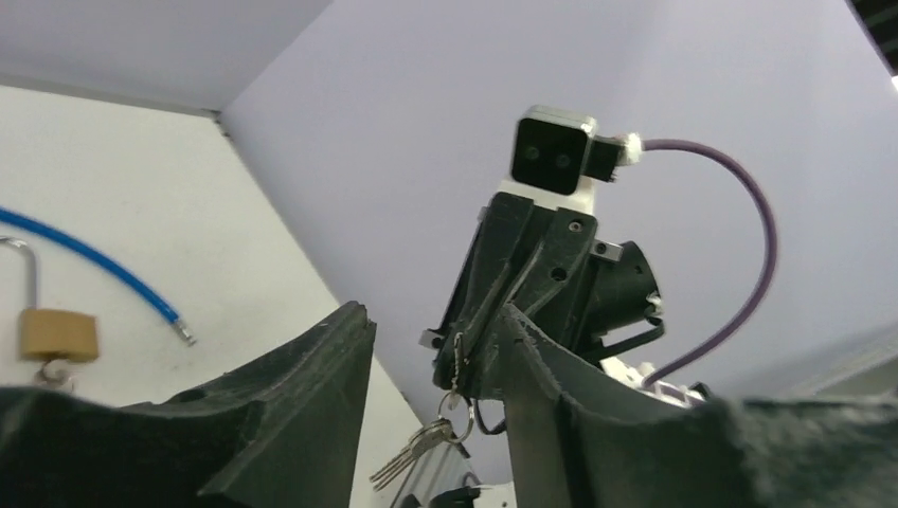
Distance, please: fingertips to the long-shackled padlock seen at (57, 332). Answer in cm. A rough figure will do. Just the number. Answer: 44
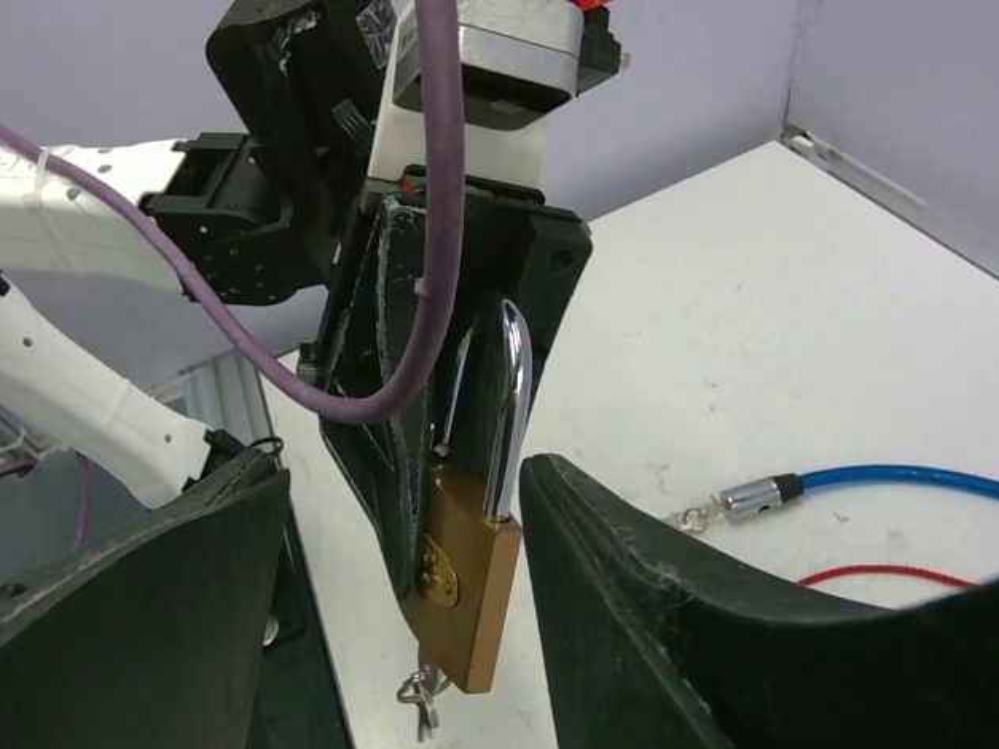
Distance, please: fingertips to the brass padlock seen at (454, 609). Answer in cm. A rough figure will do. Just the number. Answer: 7
